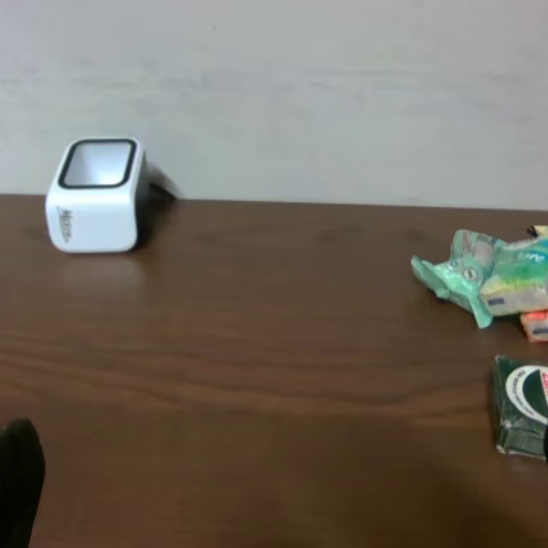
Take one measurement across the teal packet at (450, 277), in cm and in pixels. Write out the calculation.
Physical size ≈ 5.5 cm
Endpoints: (416, 274), (483, 280)
Apparent size = √((483 − 416)² + (280 − 274)²) = 67 px
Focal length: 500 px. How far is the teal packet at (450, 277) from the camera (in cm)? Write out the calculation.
Distance = focal length × physical size ÷ apparent size = 500 × 5.5 ÷ 67 = 41.0 cm
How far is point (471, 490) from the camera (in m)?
0.276
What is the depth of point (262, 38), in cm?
52.8
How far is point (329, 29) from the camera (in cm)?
51.8
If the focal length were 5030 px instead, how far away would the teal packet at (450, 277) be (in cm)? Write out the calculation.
Distance = focal length × physical size ÷ apparent size = 5030 × 5.5 ÷ 67 = 412.9 cm
